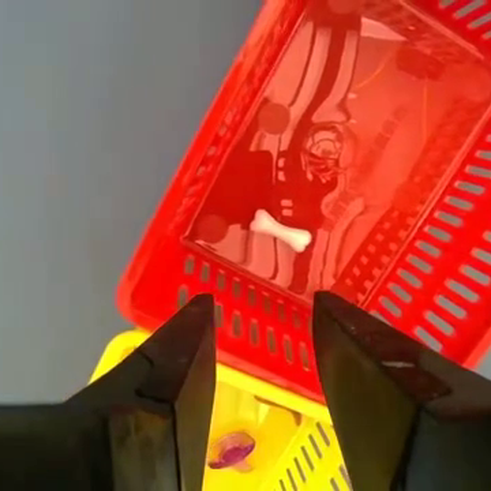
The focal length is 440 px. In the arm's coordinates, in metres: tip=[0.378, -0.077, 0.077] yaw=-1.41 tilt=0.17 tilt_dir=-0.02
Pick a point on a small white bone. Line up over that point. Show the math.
Small white bone: pixel (292, 236)
Going straight down, the gripper lands at: (238, 254)
Offset right in the picture ≈ 0.022 m
Offset up in the picture ≈ 0.008 m
Picture right, in the arm's axes = (cos(yaw), sin(yaw)) = (cos(-1.41), sin(-1.41)) = (0.160, -0.987)
Picture up, in the arm's axes = (-sin(yaw), cos(yaw)) = (0.987, 0.160)
Move = offset right * picture right + offset up * picture up = 0.022 * (0.160, -0.987) + 0.008 * (0.987, 0.160) = (0.011, -0.020) m
Goal = tip + move = (0.378, -0.077) + (0.011, -0.020) = (0.389, -0.097) m
Length of the move = sqrt(0.011^2 + (-0.020)^2) = 0.023 m
Already lined up (within 0.02 m)? 0.023 >= 0.02, so no
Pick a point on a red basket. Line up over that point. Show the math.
Red basket: pixel (426, 131)
Going straight down, the gripper lands at: (238, 254)
Offset right in the picture ≈ 0.075 m
Offset up in the picture ≈ 0.050 m
Picture right, in the arm's axes = (cos(yaw), sin(yaw)) = (cos(-1.41), sin(-1.41)) = (0.160, -0.987)
Picture up, in the arm's axes = (-sin(yaw), cos(yaw)) = (0.987, 0.160)
Move = offset right * picture right + offset up * picture up = 0.075 * (0.160, -0.987) + 0.050 * (0.987, 0.160) = (0.061, -0.066) m
Goal = tip + move = (0.378, -0.077) + (0.061, -0.066) = (0.439, -0.143) m
Length of the move = sqrt(0.061^2 + (-0.066)^2) = 0.090 m
Already lined up (within 0.02 m)? 0.090 >= 0.02, so no
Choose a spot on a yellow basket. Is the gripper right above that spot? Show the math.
Yellow basket: pixel (292, 463)
Going straight down, the gripper lands at: (238, 254)
Offset right in the picture ≈ 0.026 m
Offset up in the picture ≈ -0.100 m
Picture right, in the arm's axes = (cos(yaw), sin(yaw)) = (cos(-1.41), sin(-1.41)) = (0.160, -0.987)
Picture up, in the arm's axes = (-sin(yaw), cos(yaw)) = (0.987, 0.160)
Move = offset right * picture right + offset up * picture up = 0.026 * (0.160, -0.987) + (-0.100) * (0.987, 0.160) = (-0.095, -0.042) m
Goal = tip + move = (0.378, -0.077) + (-0.095, -0.042) = (0.283, -0.119) m
Length of the move = sqrt((-0.095)^2 + (-0.042)^2) = 0.104 m
Lined up (within 0.02 m)? 0.104 >= 0.02, so no
